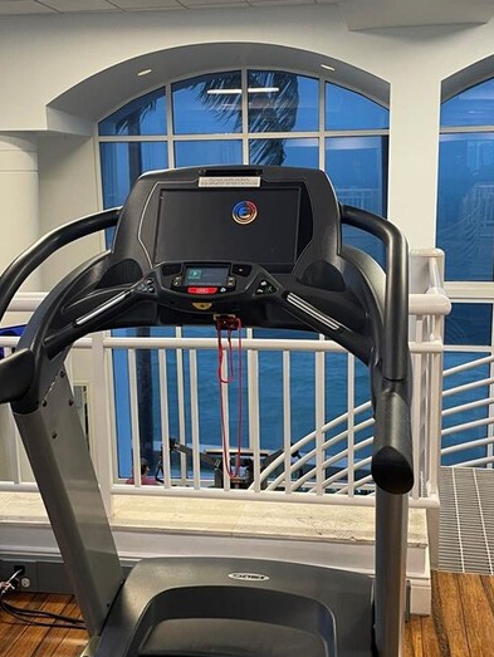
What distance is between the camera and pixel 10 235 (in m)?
7.51

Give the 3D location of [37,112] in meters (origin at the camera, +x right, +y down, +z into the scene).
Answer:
(-1.92, -1.98, 7.20)

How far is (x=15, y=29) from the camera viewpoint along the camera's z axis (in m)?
7.05

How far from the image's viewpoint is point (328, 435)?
8020 millimetres

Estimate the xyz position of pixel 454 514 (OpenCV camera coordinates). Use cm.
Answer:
(95, 86, 363)

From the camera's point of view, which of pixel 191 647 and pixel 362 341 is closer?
pixel 362 341

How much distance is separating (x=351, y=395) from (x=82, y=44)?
5.32 meters

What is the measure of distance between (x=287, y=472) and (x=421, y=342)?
2.25ft

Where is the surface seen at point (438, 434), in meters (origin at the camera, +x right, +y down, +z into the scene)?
(0.68, 0.38, 2.82)

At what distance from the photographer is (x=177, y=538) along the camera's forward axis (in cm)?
297

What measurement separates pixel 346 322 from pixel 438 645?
1442 millimetres

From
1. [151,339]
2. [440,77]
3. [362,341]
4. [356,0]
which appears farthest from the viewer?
[440,77]

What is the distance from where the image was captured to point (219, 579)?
2.31m

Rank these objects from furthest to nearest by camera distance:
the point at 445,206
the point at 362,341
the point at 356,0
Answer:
the point at 445,206, the point at 356,0, the point at 362,341

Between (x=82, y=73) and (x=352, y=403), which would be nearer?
(x=352, y=403)

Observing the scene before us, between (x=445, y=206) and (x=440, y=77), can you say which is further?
(x=445, y=206)

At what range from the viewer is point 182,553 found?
299 cm

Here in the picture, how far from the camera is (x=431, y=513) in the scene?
293cm

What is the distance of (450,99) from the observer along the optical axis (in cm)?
809

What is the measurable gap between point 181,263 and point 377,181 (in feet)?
22.6

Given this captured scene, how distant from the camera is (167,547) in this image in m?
2.99

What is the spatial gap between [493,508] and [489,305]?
15.4ft

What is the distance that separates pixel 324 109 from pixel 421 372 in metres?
5.94
